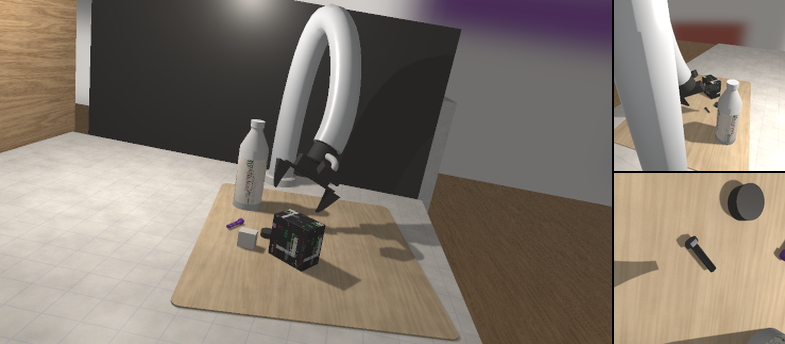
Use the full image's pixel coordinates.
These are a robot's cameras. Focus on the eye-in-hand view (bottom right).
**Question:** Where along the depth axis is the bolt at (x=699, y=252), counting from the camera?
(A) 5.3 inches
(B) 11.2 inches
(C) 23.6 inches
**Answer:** (A) 5.3 inches

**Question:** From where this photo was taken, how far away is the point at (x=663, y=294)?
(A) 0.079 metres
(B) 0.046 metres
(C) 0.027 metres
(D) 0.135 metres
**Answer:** (D) 0.135 metres

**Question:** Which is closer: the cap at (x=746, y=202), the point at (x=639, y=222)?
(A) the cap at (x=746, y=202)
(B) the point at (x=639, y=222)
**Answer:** (B) the point at (x=639, y=222)

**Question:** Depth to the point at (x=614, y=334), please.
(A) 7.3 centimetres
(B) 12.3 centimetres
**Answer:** (B) 12.3 centimetres

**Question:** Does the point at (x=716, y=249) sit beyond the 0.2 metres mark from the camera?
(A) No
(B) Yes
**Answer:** (A) No

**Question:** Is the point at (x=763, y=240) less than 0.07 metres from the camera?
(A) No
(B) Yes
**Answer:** (A) No

